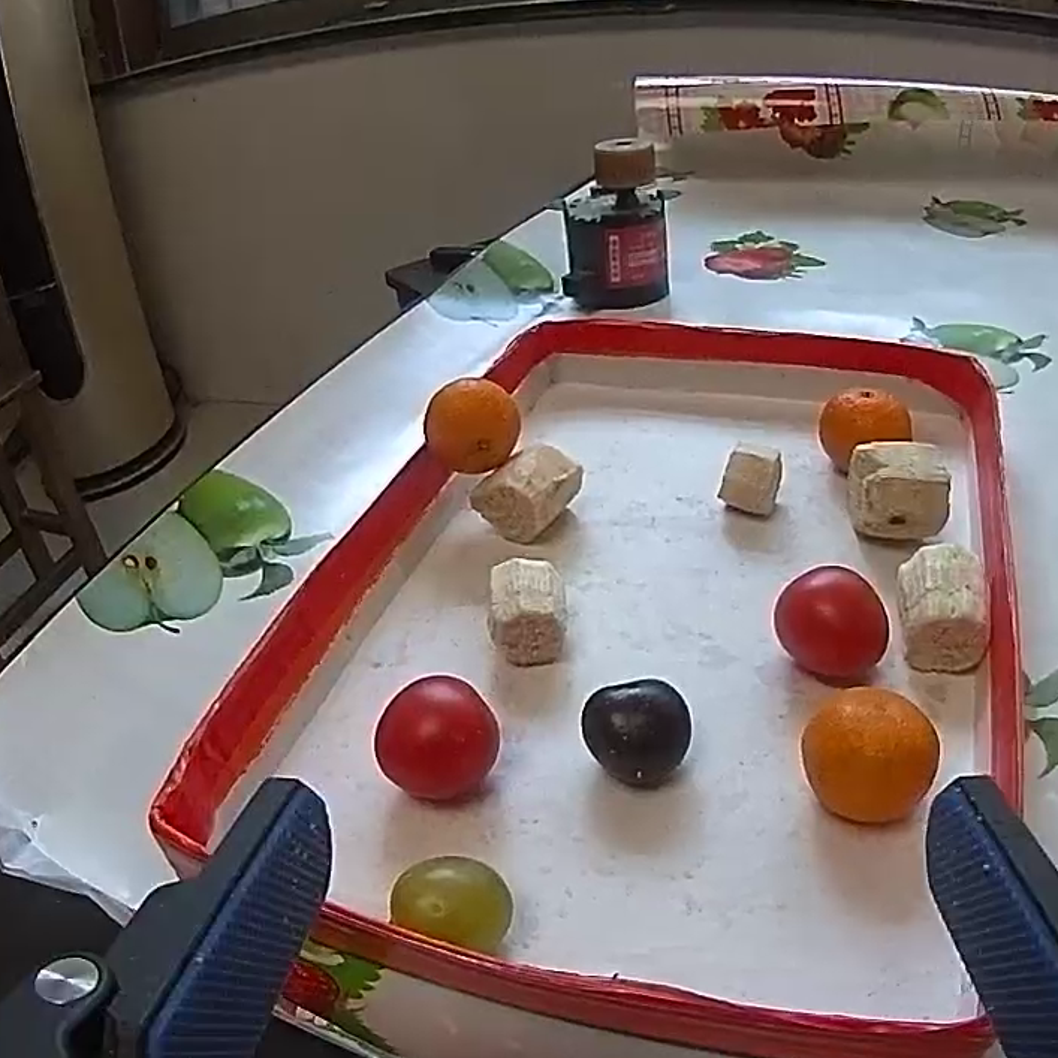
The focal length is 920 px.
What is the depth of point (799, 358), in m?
0.400
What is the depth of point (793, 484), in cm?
35.1
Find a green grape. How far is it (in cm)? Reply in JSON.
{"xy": [452, 903], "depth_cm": 19.2}
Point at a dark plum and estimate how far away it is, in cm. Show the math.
Position in the image: (635, 729)
Edges: (627, 681), (649, 791)
Size in the image = √((649 − 627)² + (791 − 681)²) = 112 px
Real size ≈ 2.9 cm
Depth = focal length × real size ÷ size in the image = 920 × 2.9 ÷ 112 = 23.8 cm
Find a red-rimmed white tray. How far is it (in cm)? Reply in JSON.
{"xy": [995, 531], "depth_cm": 28.6}
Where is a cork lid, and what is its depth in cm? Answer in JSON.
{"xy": [623, 162], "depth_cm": 47.1}
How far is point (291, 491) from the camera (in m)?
0.358
